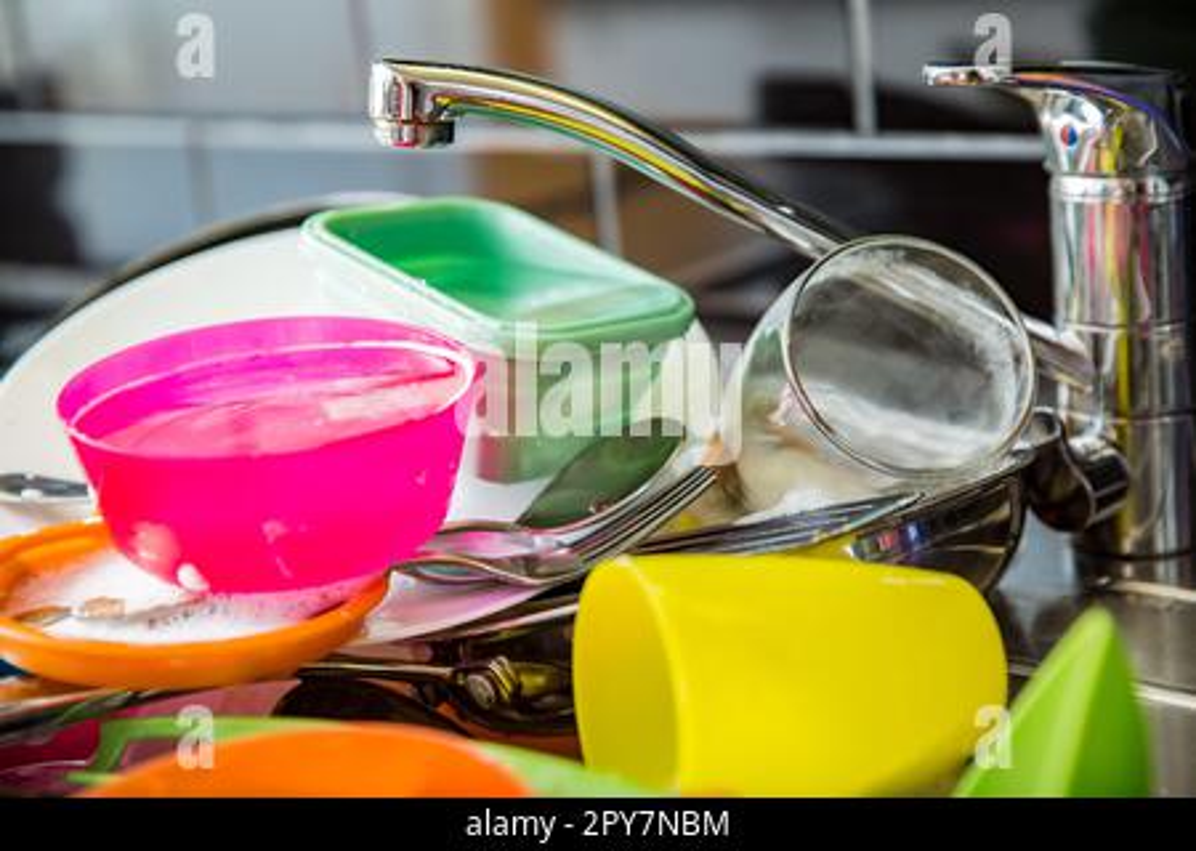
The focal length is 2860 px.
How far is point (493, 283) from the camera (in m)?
0.983
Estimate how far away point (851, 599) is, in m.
0.753
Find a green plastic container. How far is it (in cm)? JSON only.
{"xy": [500, 309], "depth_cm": 95.0}
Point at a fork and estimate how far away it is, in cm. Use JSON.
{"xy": [554, 543], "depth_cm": 83.0}
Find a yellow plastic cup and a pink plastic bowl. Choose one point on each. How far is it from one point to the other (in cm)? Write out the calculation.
Yellow plastic cup: at (782, 674), depth ~ 72.8 cm
Pink plastic bowl: at (272, 450), depth ~ 78.4 cm
Difference in the image plane ~ 14.8 cm
Depth difference = 78.4 - 72.8 = 5.6 cm
Total distance = sqrt(difference in the image plane**2 + depth difference**2) = sqrt(14.8**2 + 5.6**2) = 15.8 cm
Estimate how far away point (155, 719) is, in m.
0.779
